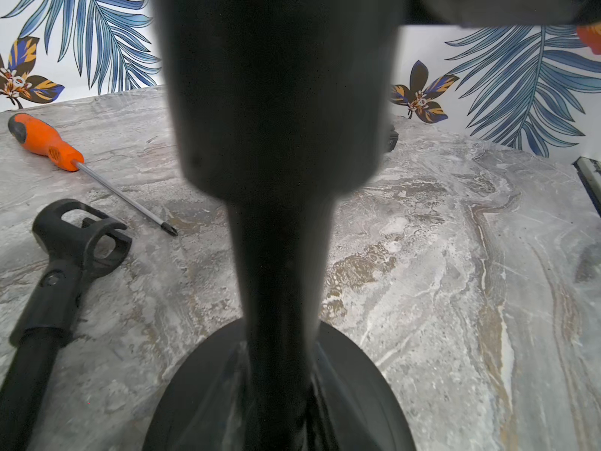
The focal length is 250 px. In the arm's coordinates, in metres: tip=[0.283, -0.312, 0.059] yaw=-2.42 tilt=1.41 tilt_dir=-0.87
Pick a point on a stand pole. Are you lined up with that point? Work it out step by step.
Stand pole: at (26, 363)
Where the gripper would land if it went straight down: (267, 410)
Gap right in the image ≈ -0.111 m
Gap up in the image ≈ 0.008 m
Image right, in the arm's axes = (cos(yaw), sin(yaw)) = (cos(-2.42), sin(-2.42)) = (-0.751, -0.661)
Image up, in the arm's axes = (-sin(yaw), cos(yaw)) = (0.661, -0.751)
Move = gap right × image right + gap up × image up = -0.111 × (-0.751, -0.661) + 0.008 × (0.661, -0.751) = (0.089, 0.067) m
New position = tip + move = (0.283, -0.312) + (0.089, 0.067) = (0.372, -0.245) m
Length of the move = √(0.089² + 0.067²) = 0.111 m
Lined up (within 0.02 m)? 0.111 ≥ 0.02, so no
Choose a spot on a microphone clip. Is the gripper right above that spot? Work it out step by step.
Microphone clip: at (82, 235)
Where the gripper would land if it went straight down: (267, 410)
Gap right in the image ≈ -0.117 m
Gap up in the image ≈ 0.070 m
Image right, in the arm's axes = (cos(yaw), sin(yaw)) = (cos(-2.42), sin(-2.42)) = (-0.751, -0.661)
Image up, in the arm's axes = (-sin(yaw), cos(yaw)) = (0.661, -0.751)
Move = gap right × image right + gap up × image up = -0.117 × (-0.751, -0.661) + 0.070 × (0.661, -0.751) = (0.134, 0.025) m
New position = tip + move = (0.283, -0.312) + (0.134, 0.025) = (0.417, -0.287) m
Length of the move = √(0.134² + 0.025²) = 0.136 m
Lined up (within 0.02 m)? 0.136 ≥ 0.02, so no
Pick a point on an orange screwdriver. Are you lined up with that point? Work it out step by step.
Orange screwdriver: at (46, 142)
Where the gripper would land if it went straight down: (267, 410)
Gap right in the image ≈ -0.232 m
Gap up in the image ≈ 0.201 m
Image right, in the arm's axes = (cos(yaw), sin(yaw)) = (cos(-2.42), sin(-2.42)) = (-0.751, -0.661)
Image up, in the arm's axes = (-sin(yaw), cos(yaw)) = (0.661, -0.751)
Move = gap right × image right + gap up × image up = -0.232 × (-0.751, -0.661) + 0.201 × (0.661, -0.751) = (0.307, 0.002) m
New position = tip + move = (0.283, -0.312) + (0.307, 0.002) = (0.590, -0.310) m
Length of the move = √(0.307² + 0.002²) = 0.307 m
Lined up (within 0.02 m)? 0.307 ≥ 0.02, so no
